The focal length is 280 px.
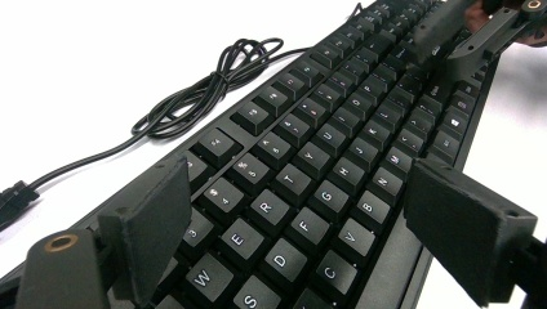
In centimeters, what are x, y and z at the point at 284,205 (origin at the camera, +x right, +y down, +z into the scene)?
(0.5, 2.3, 12.7)

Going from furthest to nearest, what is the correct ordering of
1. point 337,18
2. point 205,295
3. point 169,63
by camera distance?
point 337,18
point 169,63
point 205,295

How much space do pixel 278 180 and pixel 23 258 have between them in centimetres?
11.2

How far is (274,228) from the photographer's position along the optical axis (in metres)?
0.121

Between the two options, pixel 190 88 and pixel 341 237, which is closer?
pixel 341 237

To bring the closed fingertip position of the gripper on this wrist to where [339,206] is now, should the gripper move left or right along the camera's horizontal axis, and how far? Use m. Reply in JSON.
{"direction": "right", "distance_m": 0.022}

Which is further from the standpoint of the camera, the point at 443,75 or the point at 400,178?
the point at 443,75

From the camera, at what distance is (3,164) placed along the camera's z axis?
0.139 metres

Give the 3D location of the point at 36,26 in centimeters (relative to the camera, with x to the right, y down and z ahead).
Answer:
(-17.5, -9.5, 20.6)

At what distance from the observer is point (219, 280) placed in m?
0.105

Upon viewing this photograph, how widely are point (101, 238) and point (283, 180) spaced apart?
8.4 centimetres

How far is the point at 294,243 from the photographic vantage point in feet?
0.400

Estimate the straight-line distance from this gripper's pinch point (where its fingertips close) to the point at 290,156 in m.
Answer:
0.035

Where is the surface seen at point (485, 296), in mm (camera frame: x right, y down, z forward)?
(49, 33, 65)

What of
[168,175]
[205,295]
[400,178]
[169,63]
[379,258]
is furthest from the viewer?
[169,63]

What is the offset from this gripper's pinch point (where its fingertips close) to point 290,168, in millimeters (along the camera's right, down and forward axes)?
(-1, -1, 26)

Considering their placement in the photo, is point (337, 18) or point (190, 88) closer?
point (190, 88)

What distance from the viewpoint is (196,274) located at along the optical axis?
104 millimetres

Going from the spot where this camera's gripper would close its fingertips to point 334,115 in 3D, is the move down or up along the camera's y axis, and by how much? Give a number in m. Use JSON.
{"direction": "up", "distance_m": 0.031}

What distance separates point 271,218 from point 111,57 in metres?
0.169

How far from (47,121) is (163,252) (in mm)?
135

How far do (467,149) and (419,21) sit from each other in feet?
0.525

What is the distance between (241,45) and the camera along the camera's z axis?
0.695 ft

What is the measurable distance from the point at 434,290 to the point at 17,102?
0.814ft

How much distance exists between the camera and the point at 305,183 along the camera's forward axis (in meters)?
0.136

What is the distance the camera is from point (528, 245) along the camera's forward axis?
6.1cm

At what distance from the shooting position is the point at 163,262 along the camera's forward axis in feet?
0.254
